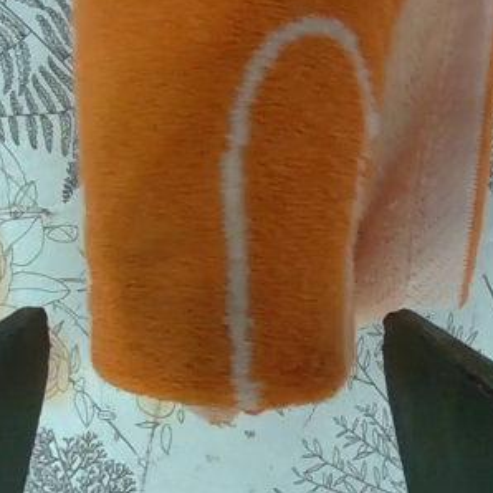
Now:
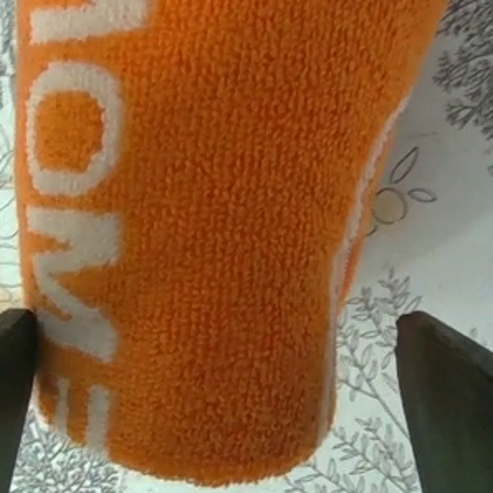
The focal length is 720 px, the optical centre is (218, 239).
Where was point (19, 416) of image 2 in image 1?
on the gripper
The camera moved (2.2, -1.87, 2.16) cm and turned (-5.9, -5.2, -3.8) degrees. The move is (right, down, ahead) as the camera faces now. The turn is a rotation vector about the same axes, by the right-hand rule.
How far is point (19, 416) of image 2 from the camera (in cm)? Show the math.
Same point in image 1: it moves with the camera, so can't triangulate
Estimated depth ≈ 13.7 cm
